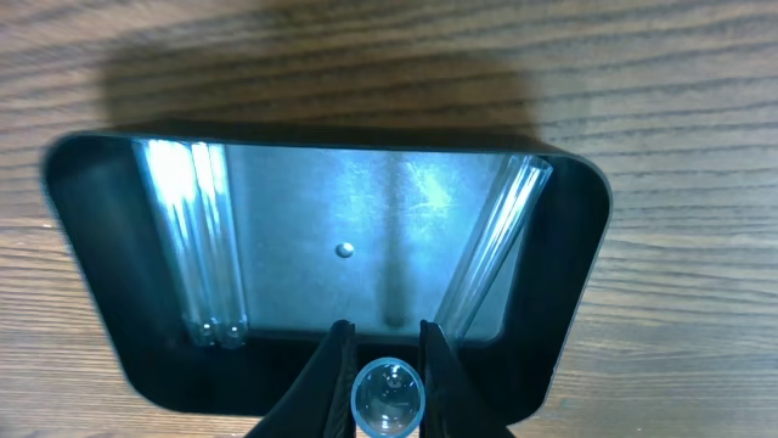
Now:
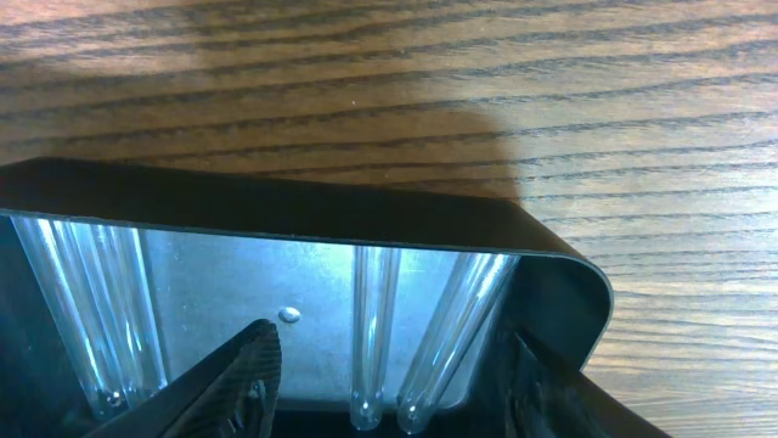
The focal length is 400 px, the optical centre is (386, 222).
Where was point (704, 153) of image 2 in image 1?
[704, 115]
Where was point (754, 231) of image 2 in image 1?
[757, 187]
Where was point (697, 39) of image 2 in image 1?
[690, 17]
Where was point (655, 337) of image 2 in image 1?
[671, 289]
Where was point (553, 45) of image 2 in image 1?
[568, 27]
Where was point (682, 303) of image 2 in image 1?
[694, 256]
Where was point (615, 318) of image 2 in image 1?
[632, 268]
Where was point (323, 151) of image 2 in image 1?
[383, 117]
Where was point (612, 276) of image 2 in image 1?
[627, 229]
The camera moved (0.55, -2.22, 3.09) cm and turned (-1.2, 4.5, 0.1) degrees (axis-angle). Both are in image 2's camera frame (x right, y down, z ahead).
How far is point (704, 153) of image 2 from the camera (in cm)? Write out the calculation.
Same point in image 1: (704, 115)
Lens distortion: small
Without the rotation = (704, 115) rotated by (1.2, -4.5, -0.1) degrees = (657, 112)
Parallax in x = 657 - 704 = -47 px
Pixels from centre = 657 - 386 = 271 px
Depth = (focal length · move right - pixels from centre · move ahead) / parallax = (400 · 0.55 - 271 · 3.09) / (-47) = (220 - 837.39) / (-47) = -617.39 / (-47) = 13.1 cm
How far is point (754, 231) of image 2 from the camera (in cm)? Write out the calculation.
Same point in image 1: (757, 187)
Lens distortion: small
Without the rotation = (757, 187) rotated by (1.2, -4.5, -0.1) degrees = (703, 181)
Parallax in x = 703 - 754 = -51 px
Pixels from centre = 703 - 386 = 317 px
Depth = (focal length · move right - pixels from centre · move ahead) / parallax = (400 · 0.55 - 317 · 3.09) / (-51) = (220 - 979.53) / (-51) = -759.53 / (-51) = 14.9 cm
